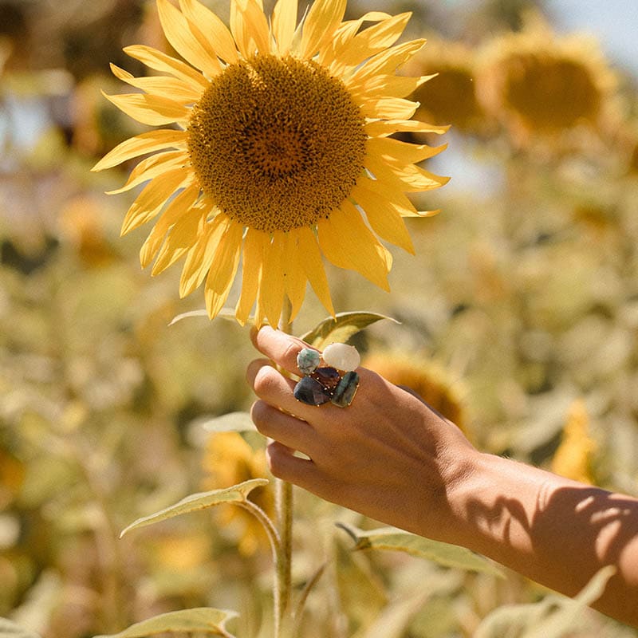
Tell me the distance from the viewpoint to the sunflower center disc at (276, 142). Give it in cm. I'd say 60.6 cm.
the sunflower center disc at (276, 142) broader than 20 cm
Answer yes or no. no
Give me the range from the camera to the green sunflower leaf at (420, 549). Give it in cm. Looks like 63.0 cm.
Please compute the straight-line distance between the green sunflower leaf at (420, 549) and the sunflower center disc at (276, 142). Give it in cm. That's roughly 22.9 cm.
